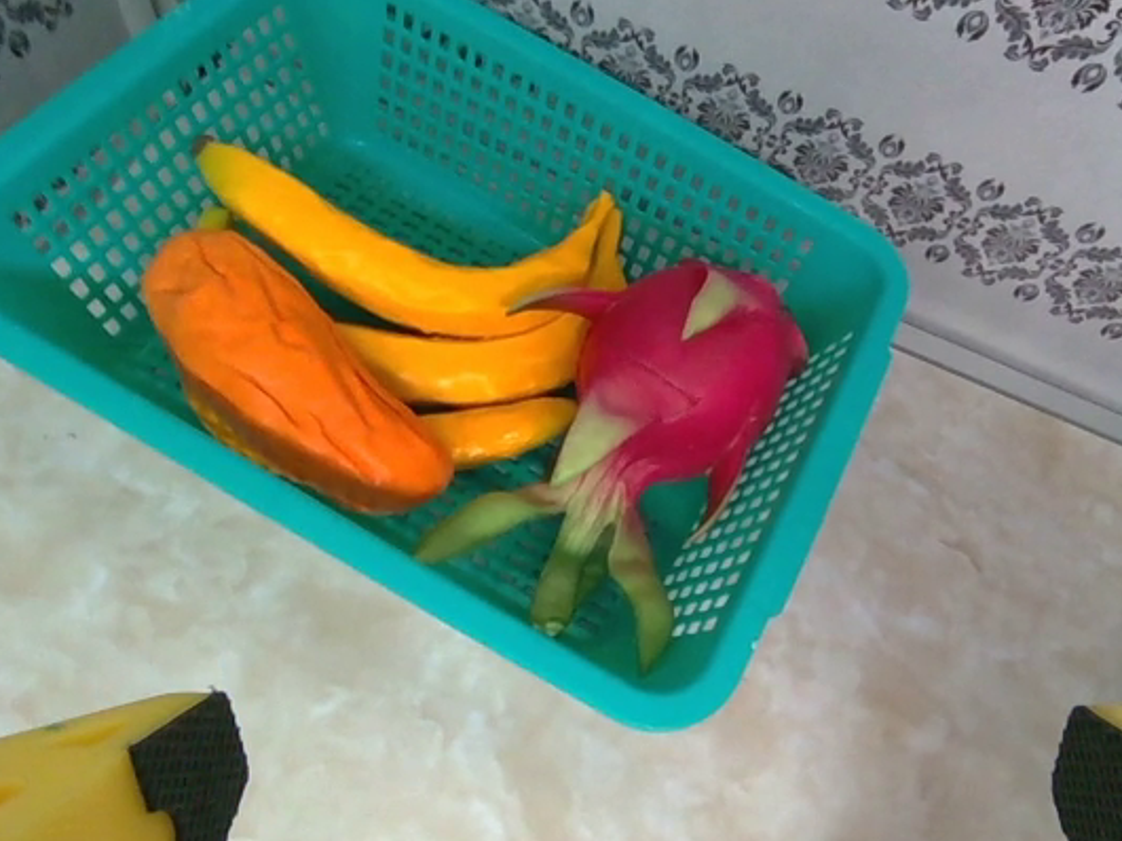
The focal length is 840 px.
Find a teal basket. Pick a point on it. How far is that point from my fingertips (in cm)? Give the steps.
Where the fingertips would meet: at (650, 741), depth: about 9.4 cm
Teal basket: at (869, 296), depth: about 40.1 cm
Ahead = object depth - fingertip depth = 40.1 - 9.4 = 30.7 cm
Right of the fingertips: about 10.9 cm
Down from the fingertips: about -10.2 cm
Distance = sqrt(ahead^2 + right^2 + down^2) = sqrt(30.7^2 + 10.9^2 + (-10.2)^2) = 34.1 cm
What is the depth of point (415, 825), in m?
0.35
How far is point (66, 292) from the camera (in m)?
0.36
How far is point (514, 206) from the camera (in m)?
0.47
